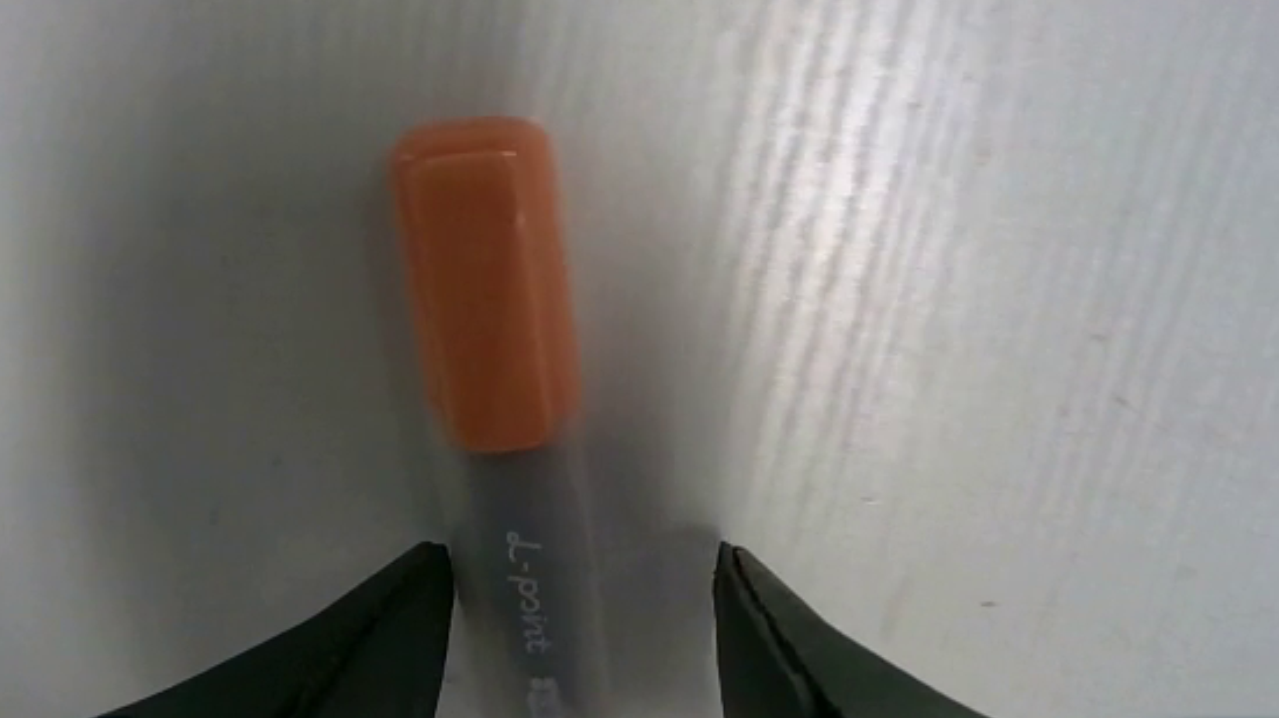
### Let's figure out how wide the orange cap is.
Approx. 2.2 centimetres

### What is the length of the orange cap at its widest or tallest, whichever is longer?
Approx. 4.5 centimetres

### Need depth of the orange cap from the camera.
Approx. 12.1 centimetres

